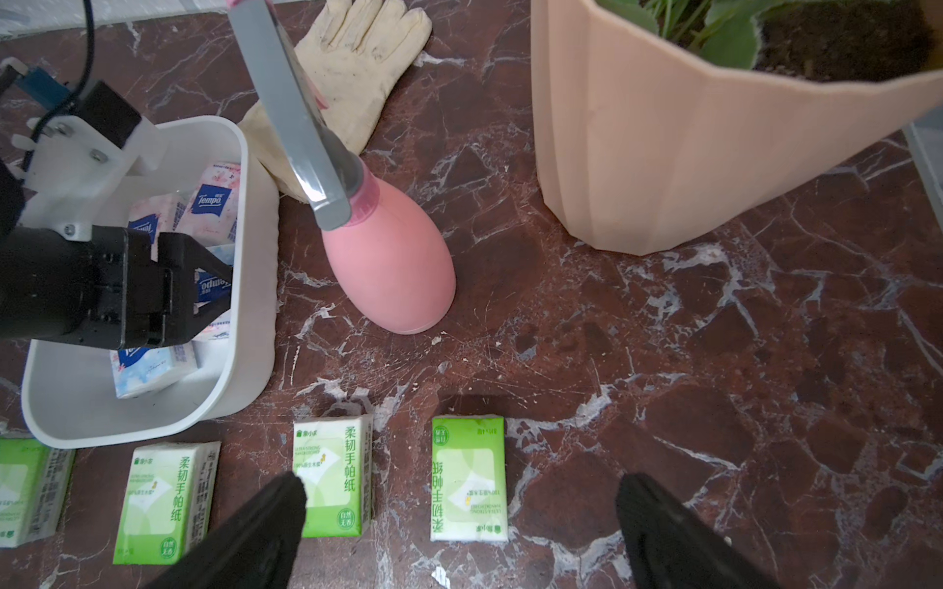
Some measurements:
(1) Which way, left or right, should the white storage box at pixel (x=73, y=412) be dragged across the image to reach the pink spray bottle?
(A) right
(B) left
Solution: A
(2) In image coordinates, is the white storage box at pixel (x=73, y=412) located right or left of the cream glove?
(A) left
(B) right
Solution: A
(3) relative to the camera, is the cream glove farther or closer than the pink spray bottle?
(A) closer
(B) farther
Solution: B
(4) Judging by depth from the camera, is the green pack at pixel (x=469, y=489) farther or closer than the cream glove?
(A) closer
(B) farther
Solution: A
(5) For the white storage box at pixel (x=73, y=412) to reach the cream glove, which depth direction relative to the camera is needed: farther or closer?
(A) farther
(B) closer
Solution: A
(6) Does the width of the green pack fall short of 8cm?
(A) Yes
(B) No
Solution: A
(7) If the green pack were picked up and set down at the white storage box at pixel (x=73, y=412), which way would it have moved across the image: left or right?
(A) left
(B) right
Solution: A
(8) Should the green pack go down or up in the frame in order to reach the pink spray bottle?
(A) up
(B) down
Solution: A
